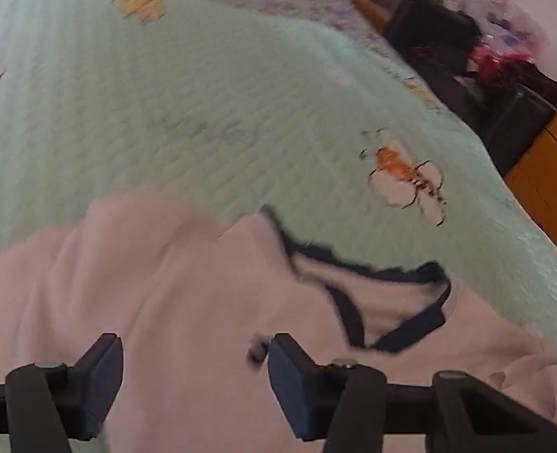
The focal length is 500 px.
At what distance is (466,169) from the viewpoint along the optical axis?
0.64 m

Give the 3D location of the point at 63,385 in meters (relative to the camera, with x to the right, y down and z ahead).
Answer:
(-0.044, 0.034, 0.093)

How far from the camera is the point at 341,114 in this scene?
54.9cm

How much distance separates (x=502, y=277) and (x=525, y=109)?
104.6 centimetres

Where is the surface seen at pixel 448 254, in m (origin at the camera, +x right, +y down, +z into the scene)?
(0.172, 0.028, 0.477)

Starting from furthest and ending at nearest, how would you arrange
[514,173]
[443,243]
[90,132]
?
[514,173]
[443,243]
[90,132]

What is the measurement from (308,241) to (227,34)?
0.30 m

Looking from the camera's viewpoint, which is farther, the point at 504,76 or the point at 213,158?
the point at 504,76

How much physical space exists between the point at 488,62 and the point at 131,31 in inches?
61.73

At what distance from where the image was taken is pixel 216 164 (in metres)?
0.38

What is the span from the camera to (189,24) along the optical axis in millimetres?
520

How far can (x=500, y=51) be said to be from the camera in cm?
166.2

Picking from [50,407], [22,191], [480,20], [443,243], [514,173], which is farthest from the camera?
[480,20]

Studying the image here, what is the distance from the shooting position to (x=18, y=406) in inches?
2.99

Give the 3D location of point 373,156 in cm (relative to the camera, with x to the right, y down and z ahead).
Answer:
(10.3, -7.4, 52.0)

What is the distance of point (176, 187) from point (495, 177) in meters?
0.53

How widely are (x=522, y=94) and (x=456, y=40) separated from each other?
520mm

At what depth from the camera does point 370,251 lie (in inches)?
16.16

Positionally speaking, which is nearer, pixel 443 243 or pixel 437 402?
pixel 437 402

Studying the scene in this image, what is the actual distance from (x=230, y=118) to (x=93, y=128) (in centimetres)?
13.5

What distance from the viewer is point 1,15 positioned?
37.0cm

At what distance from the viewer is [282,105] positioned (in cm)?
49.7

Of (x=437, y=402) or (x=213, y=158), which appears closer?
(x=437, y=402)
